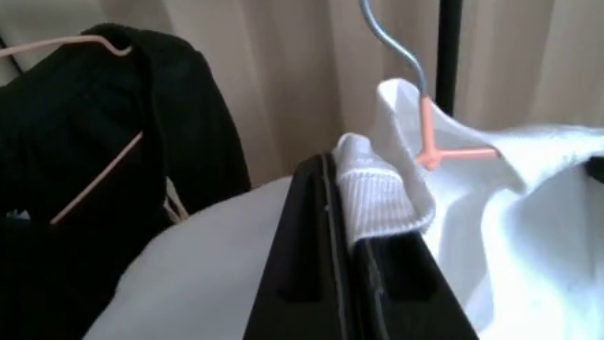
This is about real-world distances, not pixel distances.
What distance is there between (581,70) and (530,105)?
0.10m

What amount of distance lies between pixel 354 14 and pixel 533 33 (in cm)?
29.2

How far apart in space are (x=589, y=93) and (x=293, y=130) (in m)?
0.53

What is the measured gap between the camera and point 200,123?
0.48 meters

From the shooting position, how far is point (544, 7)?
674 mm

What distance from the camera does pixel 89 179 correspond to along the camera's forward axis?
403 millimetres

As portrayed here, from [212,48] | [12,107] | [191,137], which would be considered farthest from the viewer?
[212,48]

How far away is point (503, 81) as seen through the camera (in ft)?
2.47

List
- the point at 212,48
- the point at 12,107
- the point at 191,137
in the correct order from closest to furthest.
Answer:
the point at 12,107, the point at 191,137, the point at 212,48

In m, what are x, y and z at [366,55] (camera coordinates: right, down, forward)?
(0.100, -0.177, 0.692)

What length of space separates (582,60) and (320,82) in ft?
1.46

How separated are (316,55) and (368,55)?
0.265ft

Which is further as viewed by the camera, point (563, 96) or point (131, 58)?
point (563, 96)

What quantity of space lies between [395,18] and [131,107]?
1.342 ft

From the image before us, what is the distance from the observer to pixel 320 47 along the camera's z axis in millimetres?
677

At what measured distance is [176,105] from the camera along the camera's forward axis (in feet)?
1.46

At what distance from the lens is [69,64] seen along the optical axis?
1.230ft

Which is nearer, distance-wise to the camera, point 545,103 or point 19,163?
point 19,163

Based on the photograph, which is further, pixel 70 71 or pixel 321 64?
pixel 321 64

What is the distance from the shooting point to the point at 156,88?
1.355 ft

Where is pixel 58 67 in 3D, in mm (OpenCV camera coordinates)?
(-201, -85, 368)

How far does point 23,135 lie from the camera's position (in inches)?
13.80

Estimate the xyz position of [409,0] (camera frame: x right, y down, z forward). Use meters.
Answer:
(0.154, -0.243, 0.643)
